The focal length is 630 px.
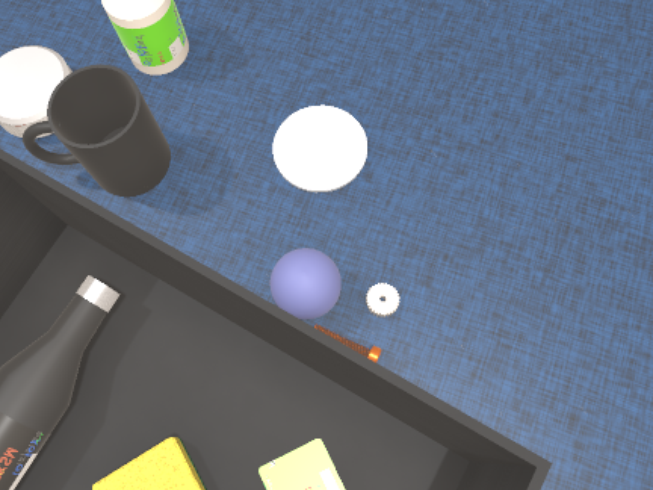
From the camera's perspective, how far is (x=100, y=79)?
50.3 centimetres

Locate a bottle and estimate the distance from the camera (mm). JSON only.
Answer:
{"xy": [142, 12], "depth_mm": 518}

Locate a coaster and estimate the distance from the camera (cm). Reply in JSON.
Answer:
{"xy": [319, 148], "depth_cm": 56.8}

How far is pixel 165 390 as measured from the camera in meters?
0.504

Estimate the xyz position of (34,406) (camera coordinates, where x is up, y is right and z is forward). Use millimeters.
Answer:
(-118, -215, 449)

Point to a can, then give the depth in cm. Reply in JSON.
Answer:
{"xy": [23, 86], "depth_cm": 55.7}

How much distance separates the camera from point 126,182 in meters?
0.530

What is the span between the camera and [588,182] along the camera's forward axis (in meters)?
0.559

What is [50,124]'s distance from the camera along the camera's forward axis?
1.550 feet

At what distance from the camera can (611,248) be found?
1.774 feet

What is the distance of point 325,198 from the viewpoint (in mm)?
557

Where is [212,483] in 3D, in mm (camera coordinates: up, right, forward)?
(-183, -88, 483)

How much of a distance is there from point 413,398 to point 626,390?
0.797 feet

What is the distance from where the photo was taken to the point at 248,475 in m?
0.484

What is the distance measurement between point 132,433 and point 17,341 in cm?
12.9
